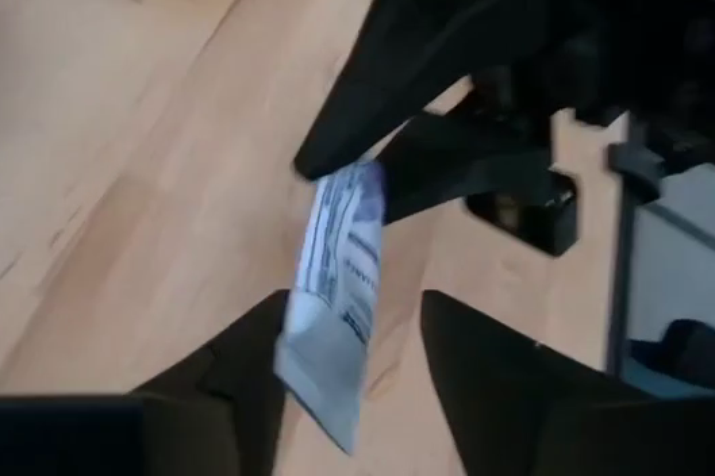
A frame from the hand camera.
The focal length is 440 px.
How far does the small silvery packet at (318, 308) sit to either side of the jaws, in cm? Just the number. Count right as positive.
-1.0
